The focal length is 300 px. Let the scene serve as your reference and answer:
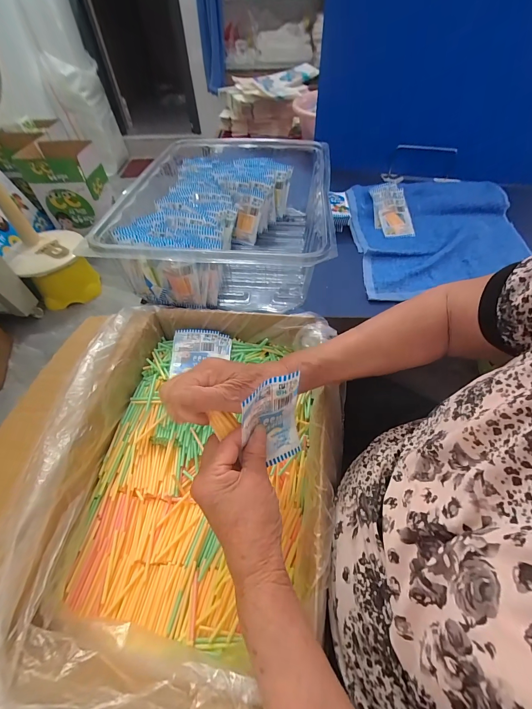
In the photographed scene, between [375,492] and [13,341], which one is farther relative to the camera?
[13,341]

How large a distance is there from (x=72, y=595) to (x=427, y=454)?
1.247 feet

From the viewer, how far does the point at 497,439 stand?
0.664ft

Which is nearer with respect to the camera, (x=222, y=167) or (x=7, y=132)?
(x=222, y=167)

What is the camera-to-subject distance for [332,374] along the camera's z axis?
31.1cm

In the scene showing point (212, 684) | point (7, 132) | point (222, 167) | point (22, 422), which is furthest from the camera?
point (7, 132)

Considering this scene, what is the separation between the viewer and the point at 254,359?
0.467 metres

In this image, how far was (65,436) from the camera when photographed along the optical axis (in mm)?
308

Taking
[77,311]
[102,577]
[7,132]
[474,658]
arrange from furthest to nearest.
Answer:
[7,132] → [77,311] → [102,577] → [474,658]

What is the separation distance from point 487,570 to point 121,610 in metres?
0.335

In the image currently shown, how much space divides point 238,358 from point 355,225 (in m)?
0.431

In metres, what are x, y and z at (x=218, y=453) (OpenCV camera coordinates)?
(-0.041, 0.086, 0.259)

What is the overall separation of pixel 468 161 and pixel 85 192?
1.781m

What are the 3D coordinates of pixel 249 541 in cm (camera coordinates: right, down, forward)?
(-1.2, 14.0, 22.2)

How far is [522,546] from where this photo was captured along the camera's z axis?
15.6 centimetres

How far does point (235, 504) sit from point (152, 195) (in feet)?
1.875

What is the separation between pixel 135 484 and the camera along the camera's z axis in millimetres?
376

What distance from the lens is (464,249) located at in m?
0.598

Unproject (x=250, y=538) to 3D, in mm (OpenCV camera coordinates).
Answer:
(-11, 138, 223)

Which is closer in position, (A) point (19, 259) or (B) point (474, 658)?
(B) point (474, 658)

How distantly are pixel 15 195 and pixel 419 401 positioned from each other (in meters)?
2.177

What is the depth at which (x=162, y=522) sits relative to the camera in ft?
1.163

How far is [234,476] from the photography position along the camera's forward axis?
25.2 cm
